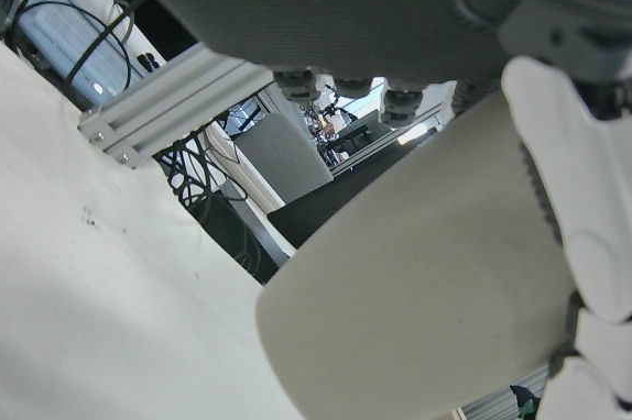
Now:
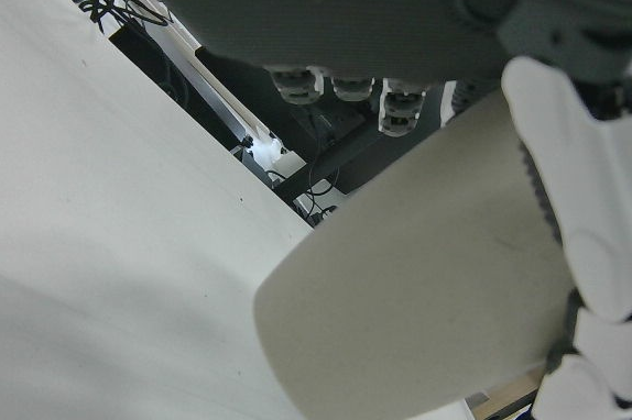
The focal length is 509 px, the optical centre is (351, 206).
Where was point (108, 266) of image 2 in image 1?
out of view
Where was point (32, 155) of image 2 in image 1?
[173, 405]
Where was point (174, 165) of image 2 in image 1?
[259, 360]
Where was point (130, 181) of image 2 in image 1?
[232, 397]
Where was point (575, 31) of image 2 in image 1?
on the gripper
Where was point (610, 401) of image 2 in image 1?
on the gripper
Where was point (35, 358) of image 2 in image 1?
out of view
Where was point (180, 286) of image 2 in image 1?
out of view
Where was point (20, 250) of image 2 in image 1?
out of view
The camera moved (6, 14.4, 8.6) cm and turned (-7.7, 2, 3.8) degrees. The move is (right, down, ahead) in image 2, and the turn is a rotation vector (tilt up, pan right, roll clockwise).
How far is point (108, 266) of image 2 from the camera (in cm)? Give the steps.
In image 1: out of view, so can't triangulate
Depth by eye ≈ 33.0 cm
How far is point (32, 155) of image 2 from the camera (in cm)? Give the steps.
In image 1: (173, 405)
Lens distortion: small
Corrected for the turn = (173, 405) rotated by (7.7, -2, -3.8) degrees = (172, 343)
Shift in y = 343 − 155 = 188 px
Pixels from centre = 343 − 206 = 137 px
Depth = (focal length × move down − pixels from centre × move ahead) / shift = (509 × 14.4 − 137 × 8.6) / 188 = (7329.6 − 1178.2) / 188 = 6151.4 / 188 = 32.7 cm
